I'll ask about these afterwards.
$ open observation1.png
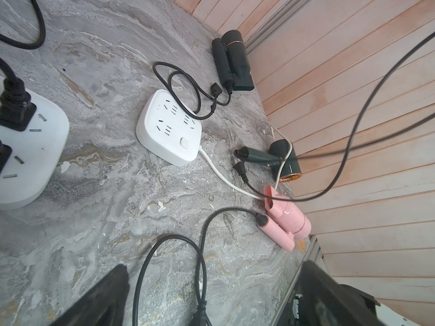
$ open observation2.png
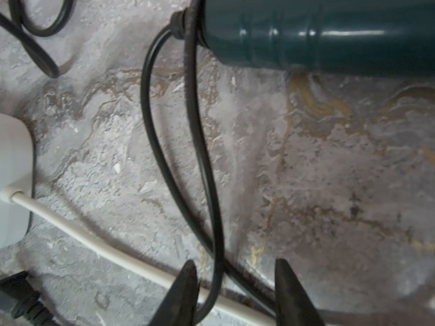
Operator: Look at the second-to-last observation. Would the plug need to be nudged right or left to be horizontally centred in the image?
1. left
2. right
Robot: 2. right
